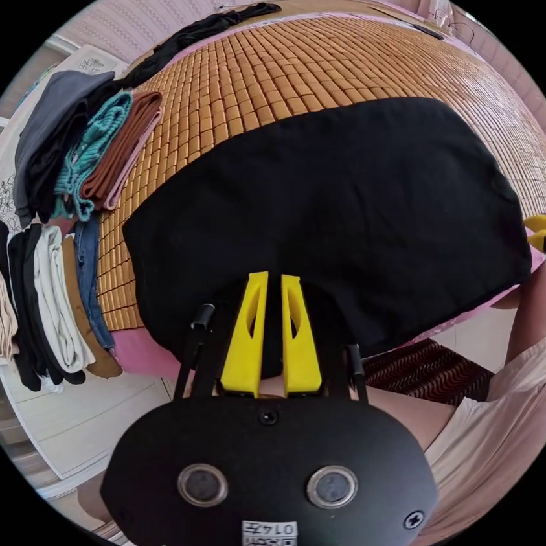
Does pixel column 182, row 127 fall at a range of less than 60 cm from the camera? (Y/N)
Y.
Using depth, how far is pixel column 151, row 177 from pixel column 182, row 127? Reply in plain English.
I'd say 12.1 cm.
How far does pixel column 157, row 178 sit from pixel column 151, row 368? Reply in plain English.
~37.3 cm
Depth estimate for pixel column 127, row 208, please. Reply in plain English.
Roughly 29.7 cm from the viewpoint.
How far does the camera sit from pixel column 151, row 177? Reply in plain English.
About 28.2 cm from the camera.
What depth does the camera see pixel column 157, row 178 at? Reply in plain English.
That's 27.6 cm.
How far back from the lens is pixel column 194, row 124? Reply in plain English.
Roughly 26.2 cm from the viewpoint.
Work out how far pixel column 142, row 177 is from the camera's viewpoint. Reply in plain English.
28.9 cm or so.
